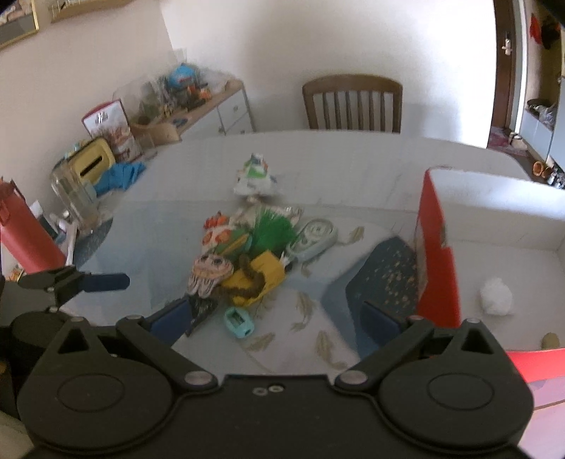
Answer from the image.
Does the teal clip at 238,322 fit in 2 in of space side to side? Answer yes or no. yes
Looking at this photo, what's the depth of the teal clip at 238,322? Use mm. Approximately 282 mm.
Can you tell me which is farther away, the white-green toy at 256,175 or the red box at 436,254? The white-green toy is the more distant one.
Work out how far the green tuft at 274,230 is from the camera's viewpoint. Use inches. 13.6 in from the camera.
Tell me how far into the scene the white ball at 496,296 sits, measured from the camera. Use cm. Estimated at 21.8 cm.
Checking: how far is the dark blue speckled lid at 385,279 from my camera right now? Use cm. About 29.8 cm.
